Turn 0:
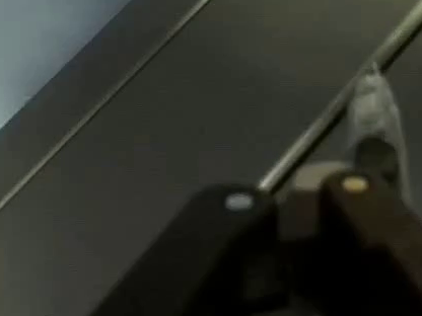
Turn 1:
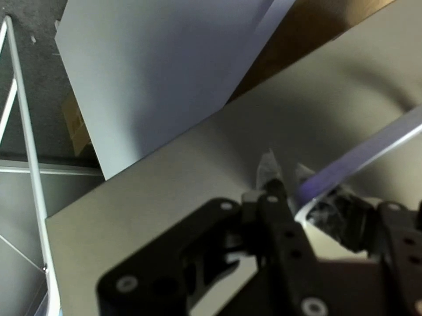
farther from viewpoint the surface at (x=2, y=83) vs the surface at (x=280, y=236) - The surface at (x=2, y=83).
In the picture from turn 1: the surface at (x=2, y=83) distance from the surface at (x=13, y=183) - 0.399 m.
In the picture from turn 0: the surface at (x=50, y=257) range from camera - 0.250 m.
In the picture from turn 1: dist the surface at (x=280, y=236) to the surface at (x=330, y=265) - 0.016 m.
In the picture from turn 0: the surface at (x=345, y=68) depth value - 0.222 m.
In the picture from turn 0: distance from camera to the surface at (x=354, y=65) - 0.220 m.
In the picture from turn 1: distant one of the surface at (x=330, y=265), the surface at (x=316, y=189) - The surface at (x=316, y=189).
